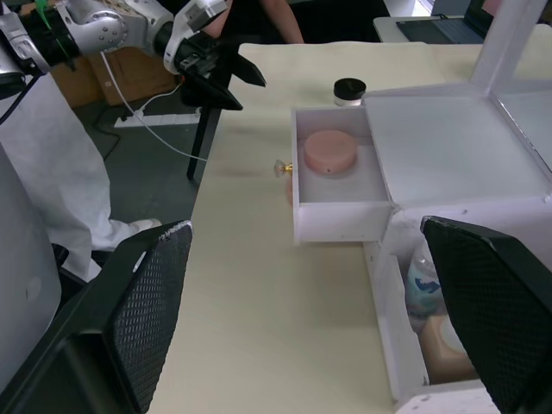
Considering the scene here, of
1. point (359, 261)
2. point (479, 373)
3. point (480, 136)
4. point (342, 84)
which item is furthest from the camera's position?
point (342, 84)

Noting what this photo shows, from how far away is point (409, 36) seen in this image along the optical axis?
3.497 feet

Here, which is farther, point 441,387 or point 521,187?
point 521,187

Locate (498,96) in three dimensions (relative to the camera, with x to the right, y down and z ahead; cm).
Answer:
(22.5, -10.7, 33.6)

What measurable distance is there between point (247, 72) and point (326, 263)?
268 mm

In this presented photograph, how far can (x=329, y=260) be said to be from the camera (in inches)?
14.27

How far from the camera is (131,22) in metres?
0.40

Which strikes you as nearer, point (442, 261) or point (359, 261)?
point (442, 261)

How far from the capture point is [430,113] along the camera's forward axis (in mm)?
331

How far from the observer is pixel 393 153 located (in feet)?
0.97

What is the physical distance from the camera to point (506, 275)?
0.220 feet

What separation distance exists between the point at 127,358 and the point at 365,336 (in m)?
0.29

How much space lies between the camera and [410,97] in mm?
351

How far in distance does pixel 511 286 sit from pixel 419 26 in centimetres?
128.4

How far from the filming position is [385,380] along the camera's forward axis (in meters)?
0.28

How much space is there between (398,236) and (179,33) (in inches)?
13.56

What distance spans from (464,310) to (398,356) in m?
0.21

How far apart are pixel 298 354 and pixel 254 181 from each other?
223 mm

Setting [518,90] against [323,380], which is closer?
[323,380]

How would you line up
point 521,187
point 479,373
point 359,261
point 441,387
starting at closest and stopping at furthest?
point 479,373 < point 441,387 < point 521,187 < point 359,261

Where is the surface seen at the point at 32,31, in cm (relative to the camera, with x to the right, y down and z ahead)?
(-26.0, -18.3, 35.8)

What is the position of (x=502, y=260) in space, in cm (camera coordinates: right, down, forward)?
(4.7, 1.2, 6.9)

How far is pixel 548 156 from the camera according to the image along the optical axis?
26.8 cm
